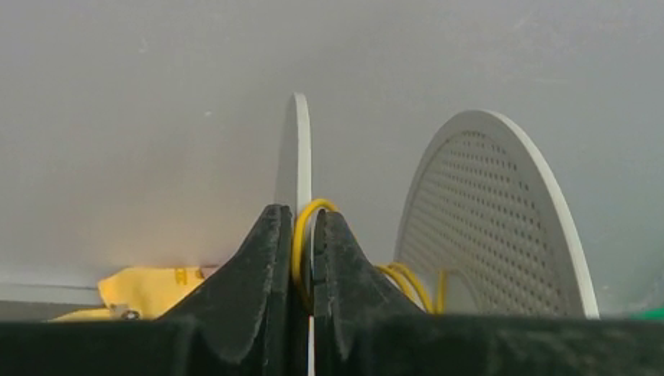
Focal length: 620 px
Between the spot at pixel (156, 19) and the spot at pixel (238, 127), the lens is nearest to the spot at pixel (156, 19).
The distance between the lens and the spot at pixel (355, 94) is 62.0 centimeters.
Judging by eye, the spot at pixel (463, 56) is 61.7 centimeters from the camera.
From the viewpoint of this photo, the spot at pixel (16, 294) is 65.8 centimeters away.
The spot at pixel (146, 347) has a depth from the camera of 3.3 centimeters.
Measured point to point, the spot at pixel (146, 347) and the spot at pixel (463, 56) are 61.7 centimeters apart.
Measured in 3D, the distance from the spot at pixel (355, 94) to the spot at pixel (179, 281) is 28.3 centimeters.
The camera is separated from the spot at pixel (179, 281) by 68.9 centimeters.
